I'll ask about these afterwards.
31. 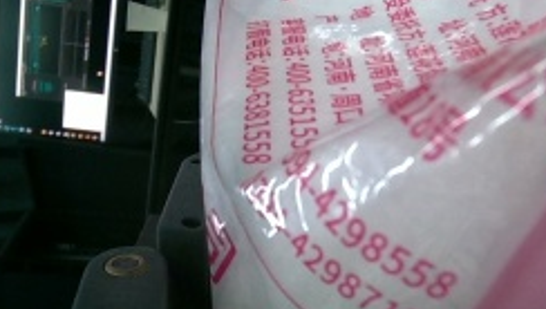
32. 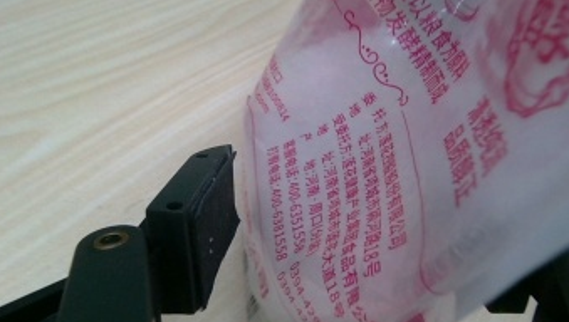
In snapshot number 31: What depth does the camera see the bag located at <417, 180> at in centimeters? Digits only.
6.6
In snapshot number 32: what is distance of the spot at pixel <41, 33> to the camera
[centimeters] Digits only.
21.6
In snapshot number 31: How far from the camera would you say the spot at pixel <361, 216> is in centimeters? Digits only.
6.9
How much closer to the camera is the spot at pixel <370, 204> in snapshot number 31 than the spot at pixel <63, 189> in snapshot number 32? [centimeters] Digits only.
9.2
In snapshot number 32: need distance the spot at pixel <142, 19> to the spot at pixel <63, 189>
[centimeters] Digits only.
12.7
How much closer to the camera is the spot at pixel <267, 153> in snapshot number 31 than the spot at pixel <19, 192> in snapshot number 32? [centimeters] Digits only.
6.8
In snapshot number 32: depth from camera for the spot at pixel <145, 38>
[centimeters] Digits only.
22.7
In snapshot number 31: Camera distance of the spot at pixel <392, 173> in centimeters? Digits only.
6.7
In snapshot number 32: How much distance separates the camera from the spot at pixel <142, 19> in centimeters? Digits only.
23.8
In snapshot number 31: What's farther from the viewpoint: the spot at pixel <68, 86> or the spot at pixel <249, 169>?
spot at pixel <68, 86>
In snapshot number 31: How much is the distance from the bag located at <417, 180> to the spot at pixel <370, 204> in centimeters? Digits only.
0.7
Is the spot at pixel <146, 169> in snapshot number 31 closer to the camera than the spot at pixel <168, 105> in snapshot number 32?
no
